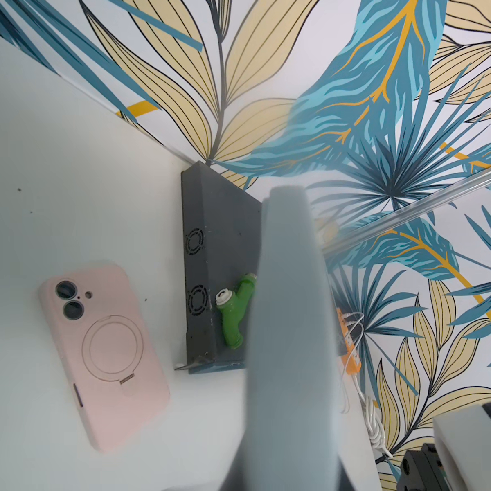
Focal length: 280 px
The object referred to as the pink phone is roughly 0.15 m long.
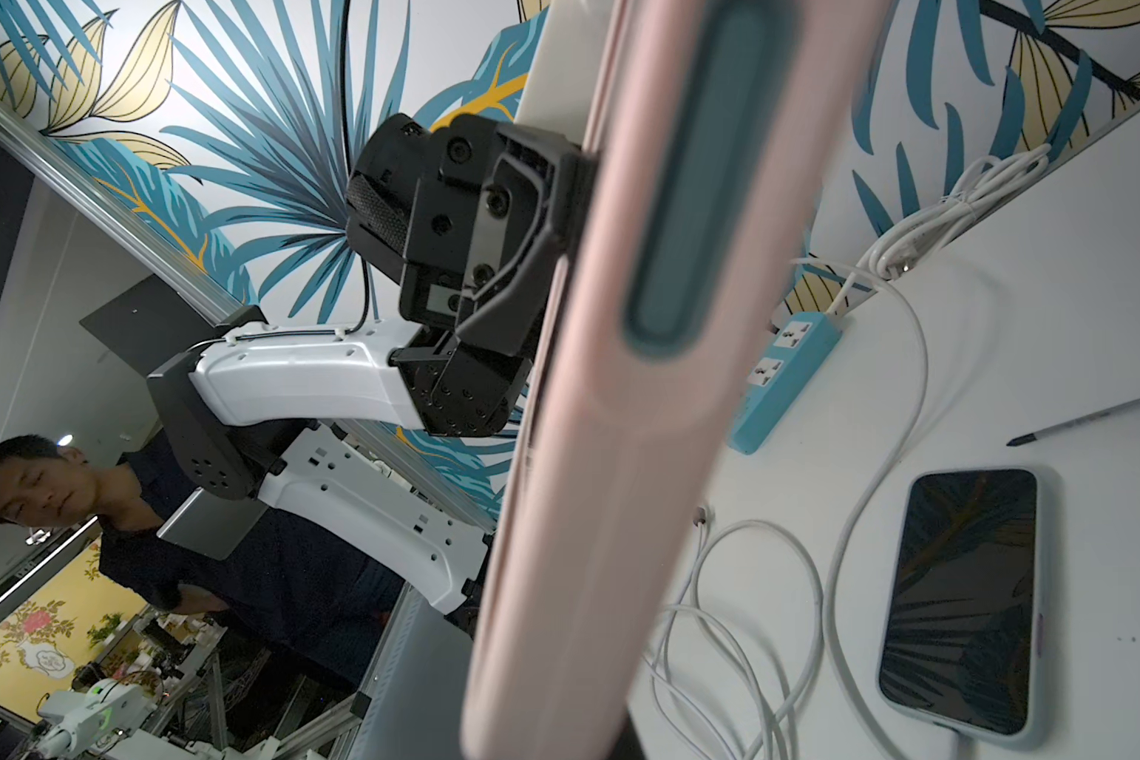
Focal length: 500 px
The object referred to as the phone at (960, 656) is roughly 0.15 m long.
